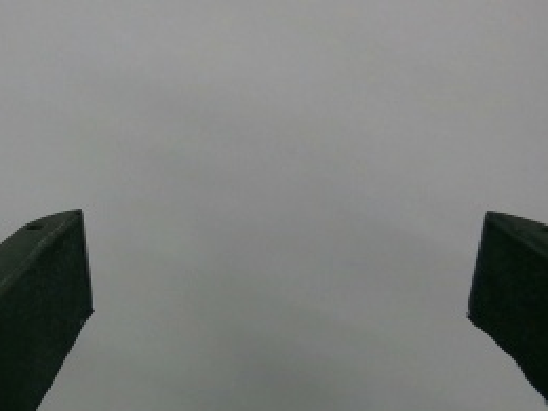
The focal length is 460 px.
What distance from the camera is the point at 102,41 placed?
0.614 feet

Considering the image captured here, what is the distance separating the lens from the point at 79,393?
0.397 feet

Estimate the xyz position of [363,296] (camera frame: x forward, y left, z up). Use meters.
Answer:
(0.161, -0.031, -0.031)

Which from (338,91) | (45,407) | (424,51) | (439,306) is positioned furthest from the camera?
(424,51)

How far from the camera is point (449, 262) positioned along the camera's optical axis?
17.9 centimetres

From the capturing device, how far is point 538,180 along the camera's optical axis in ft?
0.71

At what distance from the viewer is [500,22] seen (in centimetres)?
27.8

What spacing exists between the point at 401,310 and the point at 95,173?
0.12 meters

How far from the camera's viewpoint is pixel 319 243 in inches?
6.56

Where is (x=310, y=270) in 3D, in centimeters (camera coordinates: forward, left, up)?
(16.0, -1.2, -2.3)

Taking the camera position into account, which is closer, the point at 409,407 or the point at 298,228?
the point at 409,407

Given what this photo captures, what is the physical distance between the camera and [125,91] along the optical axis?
17.7cm

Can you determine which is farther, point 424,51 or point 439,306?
point 424,51

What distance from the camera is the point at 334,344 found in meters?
0.15

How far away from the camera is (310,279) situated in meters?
0.16

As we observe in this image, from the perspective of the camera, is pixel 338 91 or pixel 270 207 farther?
pixel 338 91

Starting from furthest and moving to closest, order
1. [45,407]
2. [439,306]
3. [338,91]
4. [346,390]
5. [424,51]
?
[424,51], [338,91], [439,306], [346,390], [45,407]

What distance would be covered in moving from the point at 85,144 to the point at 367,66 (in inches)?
5.43

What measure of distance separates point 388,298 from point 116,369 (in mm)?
93

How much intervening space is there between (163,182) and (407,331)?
0.324 ft

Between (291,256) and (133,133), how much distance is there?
74mm

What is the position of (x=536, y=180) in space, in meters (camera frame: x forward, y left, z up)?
(0.216, -0.118, 0.011)

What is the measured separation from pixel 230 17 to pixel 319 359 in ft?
0.52
